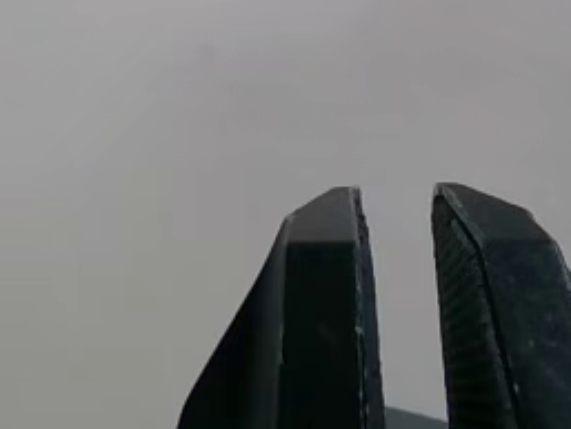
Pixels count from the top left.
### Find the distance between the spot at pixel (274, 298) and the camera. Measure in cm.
7 centimeters

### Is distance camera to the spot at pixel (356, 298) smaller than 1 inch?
No

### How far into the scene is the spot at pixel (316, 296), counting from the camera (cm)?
7 centimeters

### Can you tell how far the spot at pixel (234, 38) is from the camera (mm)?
228 millimeters

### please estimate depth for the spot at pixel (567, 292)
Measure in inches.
3 inches

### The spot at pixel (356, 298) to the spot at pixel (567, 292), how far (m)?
0.02 meters

